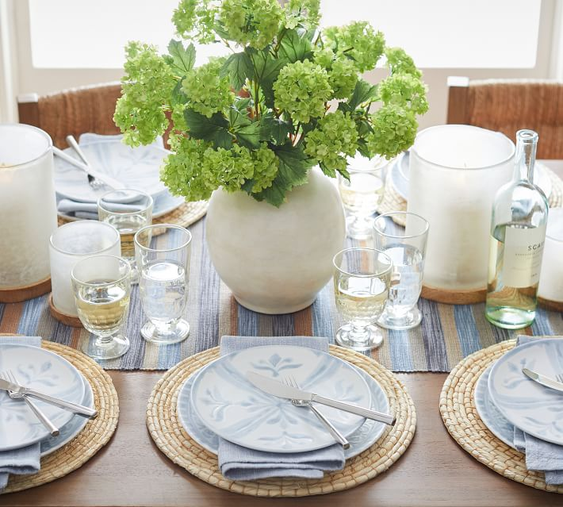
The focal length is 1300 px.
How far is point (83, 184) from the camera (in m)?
2.287
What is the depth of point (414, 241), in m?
1.917
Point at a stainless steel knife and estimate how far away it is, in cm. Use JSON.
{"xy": [312, 397], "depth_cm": 170.0}
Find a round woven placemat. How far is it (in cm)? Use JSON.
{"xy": [280, 488], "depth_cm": 159.9}
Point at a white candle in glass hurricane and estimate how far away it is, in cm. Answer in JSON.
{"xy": [458, 199], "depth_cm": 195.6}
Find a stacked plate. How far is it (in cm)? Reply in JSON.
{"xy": [275, 415], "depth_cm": 168.5}
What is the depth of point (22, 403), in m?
1.696
